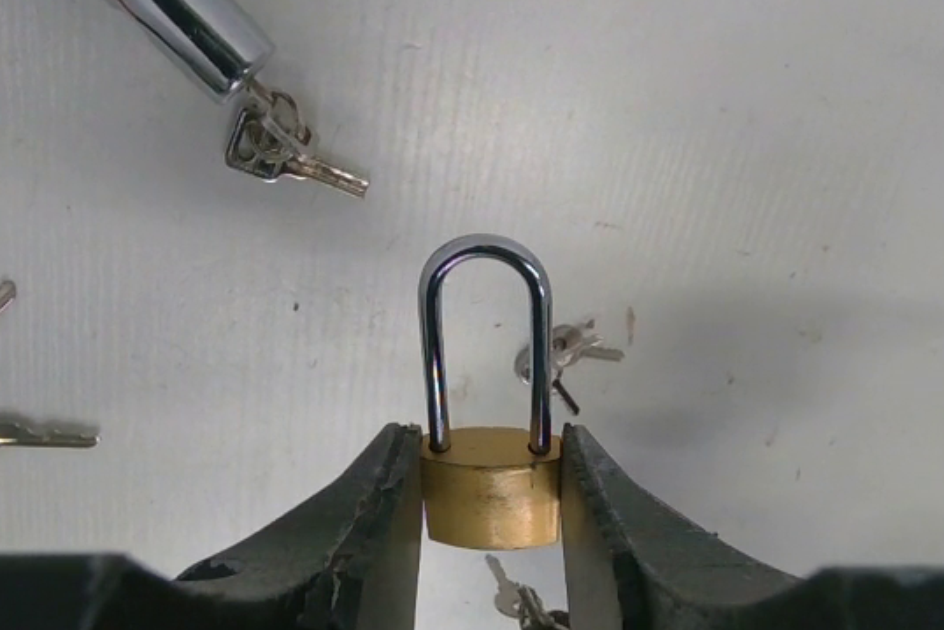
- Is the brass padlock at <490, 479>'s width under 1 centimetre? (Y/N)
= N
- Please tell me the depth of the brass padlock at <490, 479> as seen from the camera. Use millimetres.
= 144
